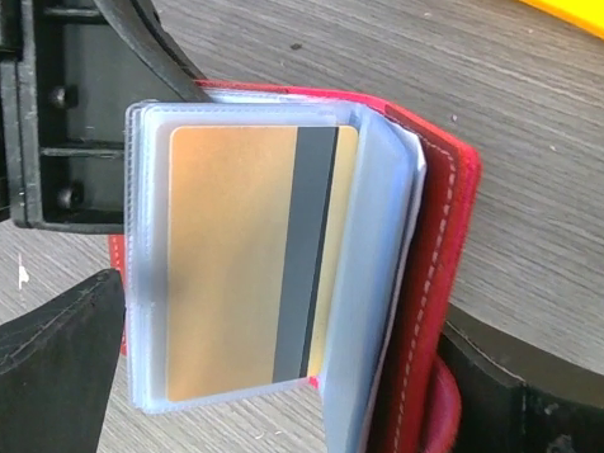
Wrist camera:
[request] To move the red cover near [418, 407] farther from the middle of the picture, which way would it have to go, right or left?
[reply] right
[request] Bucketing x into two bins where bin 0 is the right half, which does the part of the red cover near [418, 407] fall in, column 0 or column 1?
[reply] column 0
